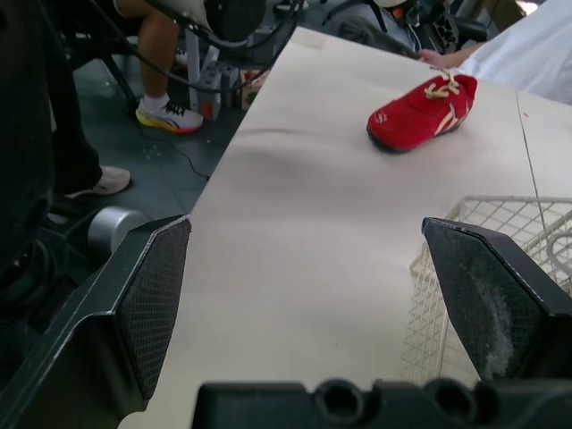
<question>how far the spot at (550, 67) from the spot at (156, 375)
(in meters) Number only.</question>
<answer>0.951</answer>
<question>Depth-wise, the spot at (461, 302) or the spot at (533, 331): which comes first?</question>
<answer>spot at (533, 331)</answer>
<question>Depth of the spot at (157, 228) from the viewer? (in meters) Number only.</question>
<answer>0.081</answer>
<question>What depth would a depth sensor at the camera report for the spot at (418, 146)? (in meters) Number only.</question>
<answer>0.443</answer>
